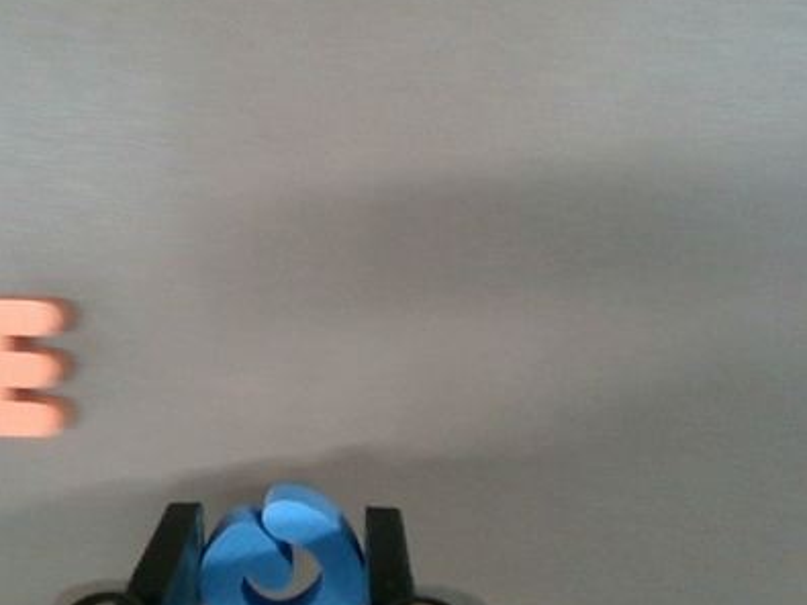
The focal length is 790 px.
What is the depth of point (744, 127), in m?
0.185
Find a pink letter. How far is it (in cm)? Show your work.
Location: (5, 373)
Edge pixels: (14, 297), (14, 436)
Span in the image = 436 - 297 = 139 px
Physical span ≈ 3.2 cm
Distance = focal length × physical span / span in the image = 790 × 3.2 / 139 = 18.2 cm
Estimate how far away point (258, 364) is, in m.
0.187
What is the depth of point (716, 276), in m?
0.189
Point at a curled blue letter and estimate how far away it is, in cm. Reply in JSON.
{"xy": [250, 550], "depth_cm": 15.0}
